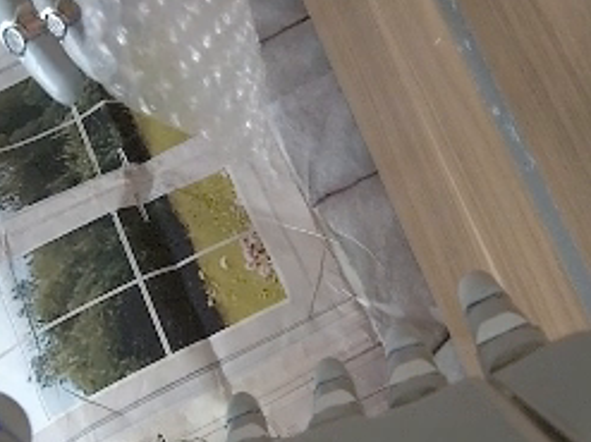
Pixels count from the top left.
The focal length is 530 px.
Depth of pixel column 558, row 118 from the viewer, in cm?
25.3 cm
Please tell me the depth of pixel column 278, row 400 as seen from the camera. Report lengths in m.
0.479 m
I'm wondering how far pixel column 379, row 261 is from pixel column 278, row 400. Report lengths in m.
0.163 m
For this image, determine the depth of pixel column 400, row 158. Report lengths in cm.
48.2 cm
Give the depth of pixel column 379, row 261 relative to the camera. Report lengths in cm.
54.1 cm
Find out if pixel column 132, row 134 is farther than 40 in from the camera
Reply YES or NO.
NO
